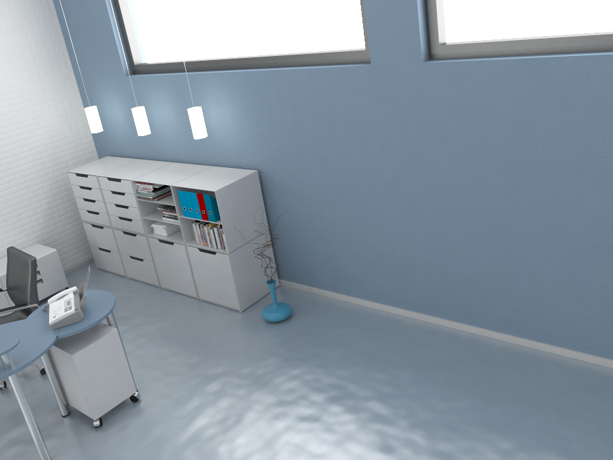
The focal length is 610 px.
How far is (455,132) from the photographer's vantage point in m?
4.05

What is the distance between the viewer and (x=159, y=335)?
5.27 metres

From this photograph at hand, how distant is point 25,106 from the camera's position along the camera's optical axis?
20.4 ft

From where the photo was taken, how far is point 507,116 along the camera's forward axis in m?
3.79

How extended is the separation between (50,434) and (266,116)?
9.46 feet

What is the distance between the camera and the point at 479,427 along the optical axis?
12.1ft

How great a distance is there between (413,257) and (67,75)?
429 cm

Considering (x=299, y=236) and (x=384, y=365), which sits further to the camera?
(x=299, y=236)

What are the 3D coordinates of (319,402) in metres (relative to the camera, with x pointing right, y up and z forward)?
(0.09, -1.16, 4.13)

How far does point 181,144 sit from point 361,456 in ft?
11.5

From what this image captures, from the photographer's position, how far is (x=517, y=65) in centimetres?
363

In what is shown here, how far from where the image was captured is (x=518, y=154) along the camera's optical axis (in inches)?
151

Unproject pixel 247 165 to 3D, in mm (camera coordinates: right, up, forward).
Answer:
(-526, 576, 5440)

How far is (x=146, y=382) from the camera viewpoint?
4652 mm

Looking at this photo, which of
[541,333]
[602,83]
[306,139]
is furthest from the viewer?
[306,139]

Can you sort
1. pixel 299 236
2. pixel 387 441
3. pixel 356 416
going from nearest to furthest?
pixel 387 441, pixel 356 416, pixel 299 236

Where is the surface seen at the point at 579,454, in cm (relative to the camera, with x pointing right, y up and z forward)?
(150, -123, 339)

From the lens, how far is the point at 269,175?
5.31 metres

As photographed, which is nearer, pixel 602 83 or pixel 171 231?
pixel 602 83

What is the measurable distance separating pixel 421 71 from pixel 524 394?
7.14 feet

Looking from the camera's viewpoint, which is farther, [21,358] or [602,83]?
[21,358]

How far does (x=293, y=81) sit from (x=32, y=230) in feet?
11.4

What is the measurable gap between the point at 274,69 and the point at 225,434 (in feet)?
9.00
